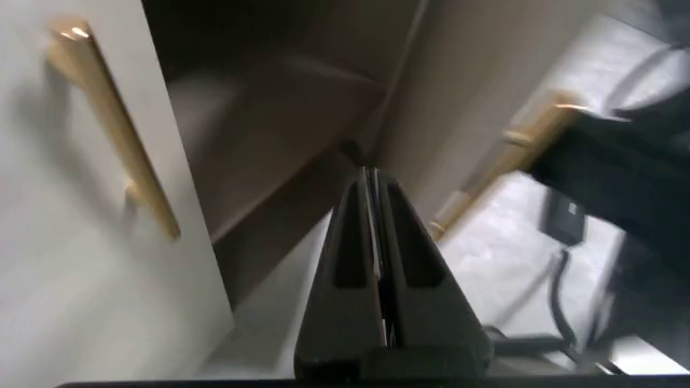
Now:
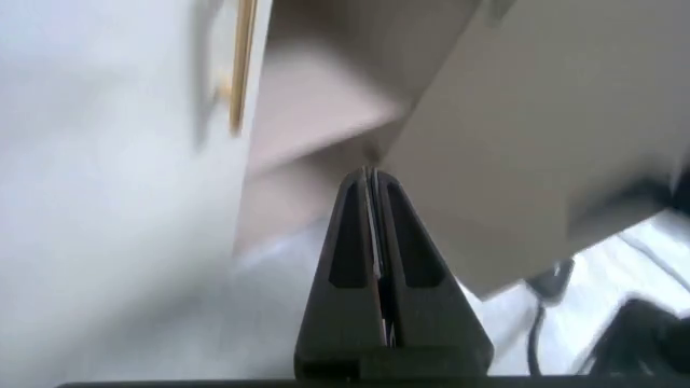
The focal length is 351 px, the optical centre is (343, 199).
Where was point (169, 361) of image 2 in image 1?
out of view
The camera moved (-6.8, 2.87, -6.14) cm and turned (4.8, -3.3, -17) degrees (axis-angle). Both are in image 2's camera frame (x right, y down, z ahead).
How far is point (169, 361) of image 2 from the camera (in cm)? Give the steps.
Same point in image 1: out of view, so can't triangulate
Depth by eye: about 74.3 cm
